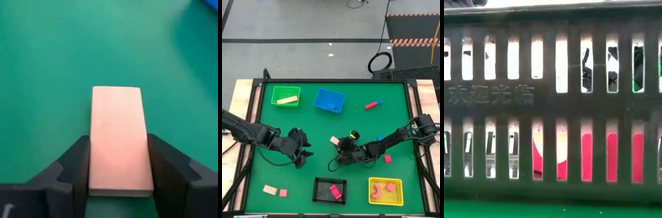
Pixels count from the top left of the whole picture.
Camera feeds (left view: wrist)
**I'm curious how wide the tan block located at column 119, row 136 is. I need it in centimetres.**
roughly 2.8cm

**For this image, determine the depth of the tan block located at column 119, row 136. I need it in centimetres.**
roughly 9.7cm

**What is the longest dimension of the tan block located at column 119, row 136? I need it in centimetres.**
roughly 5.8cm

